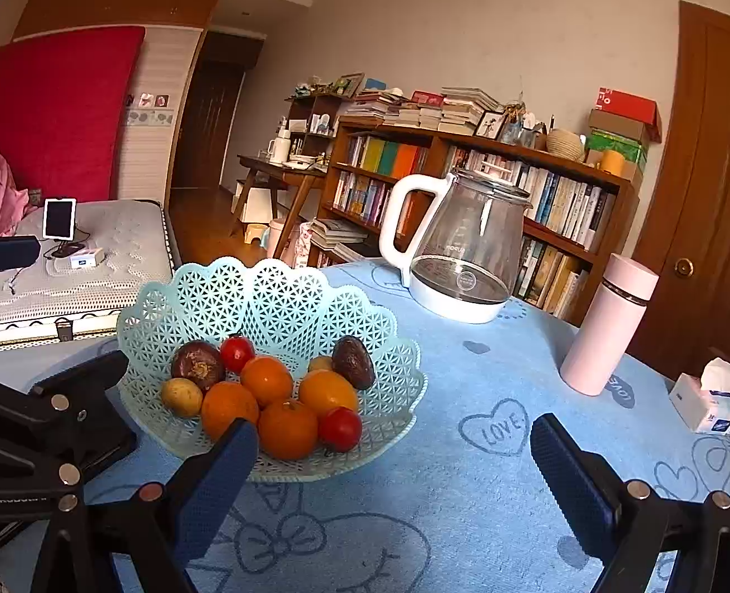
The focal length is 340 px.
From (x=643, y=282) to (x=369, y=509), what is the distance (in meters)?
0.333

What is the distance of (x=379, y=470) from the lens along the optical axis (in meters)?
0.201

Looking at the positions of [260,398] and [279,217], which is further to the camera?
[279,217]

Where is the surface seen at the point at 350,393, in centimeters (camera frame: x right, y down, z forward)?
(-1.0, 6.4, 22.1)

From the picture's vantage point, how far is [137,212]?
1749mm

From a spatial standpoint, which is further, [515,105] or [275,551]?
[515,105]

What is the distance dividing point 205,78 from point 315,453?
588.9 cm

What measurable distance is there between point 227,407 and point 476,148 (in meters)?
1.352

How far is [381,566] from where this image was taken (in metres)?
0.138

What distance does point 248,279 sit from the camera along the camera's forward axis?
0.296 m

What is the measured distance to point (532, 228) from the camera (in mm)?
1047

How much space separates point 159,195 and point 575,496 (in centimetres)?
396.4

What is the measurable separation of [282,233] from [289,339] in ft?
6.078

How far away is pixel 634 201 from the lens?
0.813 m

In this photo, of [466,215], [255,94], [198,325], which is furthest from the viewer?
[255,94]

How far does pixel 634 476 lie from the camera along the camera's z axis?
20.8 cm

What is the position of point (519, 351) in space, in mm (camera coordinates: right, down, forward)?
(187, 65, 382)

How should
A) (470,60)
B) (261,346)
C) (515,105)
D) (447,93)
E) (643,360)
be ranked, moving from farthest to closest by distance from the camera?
(470,60) > (447,93) > (515,105) > (643,360) > (261,346)

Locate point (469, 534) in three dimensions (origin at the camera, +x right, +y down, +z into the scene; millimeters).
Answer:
(61, 143, 162)

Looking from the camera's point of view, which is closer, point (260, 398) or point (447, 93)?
point (260, 398)

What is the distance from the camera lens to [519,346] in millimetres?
392

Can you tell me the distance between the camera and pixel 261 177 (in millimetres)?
3046

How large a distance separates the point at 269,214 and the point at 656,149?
9.840ft
